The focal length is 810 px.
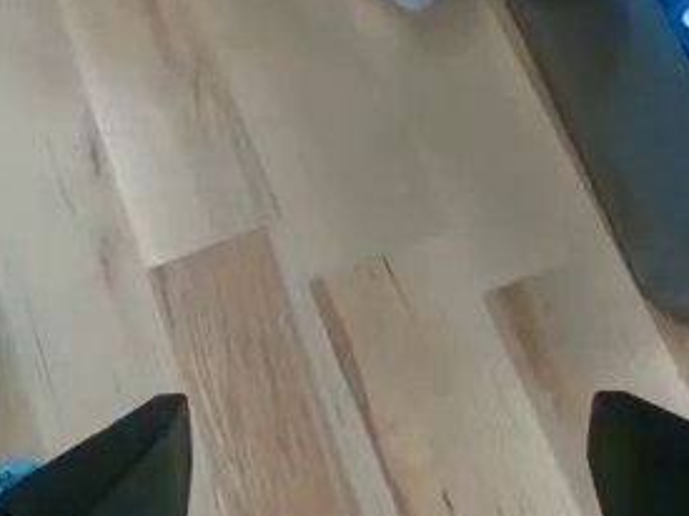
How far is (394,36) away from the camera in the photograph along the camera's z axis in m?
0.274

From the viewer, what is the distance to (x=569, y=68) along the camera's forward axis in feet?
0.788

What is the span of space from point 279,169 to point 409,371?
0.248 ft

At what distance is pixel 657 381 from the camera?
23.5 centimetres

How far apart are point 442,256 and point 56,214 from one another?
0.120 m

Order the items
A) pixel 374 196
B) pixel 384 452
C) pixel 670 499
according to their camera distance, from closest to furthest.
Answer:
pixel 670 499
pixel 384 452
pixel 374 196

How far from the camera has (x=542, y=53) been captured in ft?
0.856

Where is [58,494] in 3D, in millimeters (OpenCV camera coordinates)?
(-26, 22, 74)

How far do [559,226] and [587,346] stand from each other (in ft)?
0.124

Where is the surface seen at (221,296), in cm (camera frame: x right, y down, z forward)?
(-3.7, 1.2, 24.5)

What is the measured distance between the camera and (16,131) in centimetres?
26.3

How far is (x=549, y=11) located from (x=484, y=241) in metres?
0.070

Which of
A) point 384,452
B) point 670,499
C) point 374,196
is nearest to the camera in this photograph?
point 670,499

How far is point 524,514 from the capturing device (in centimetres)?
22.4

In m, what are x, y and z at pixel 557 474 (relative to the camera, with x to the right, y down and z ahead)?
(0.060, 0.061, 0.227)

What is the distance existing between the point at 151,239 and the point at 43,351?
0.046 metres

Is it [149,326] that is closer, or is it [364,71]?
[149,326]

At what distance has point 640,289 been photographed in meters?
0.244

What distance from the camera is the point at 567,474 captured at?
227 mm

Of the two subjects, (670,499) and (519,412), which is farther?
(519,412)

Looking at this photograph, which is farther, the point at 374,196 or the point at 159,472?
the point at 374,196

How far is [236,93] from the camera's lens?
26.7cm

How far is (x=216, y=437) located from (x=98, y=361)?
4.2cm
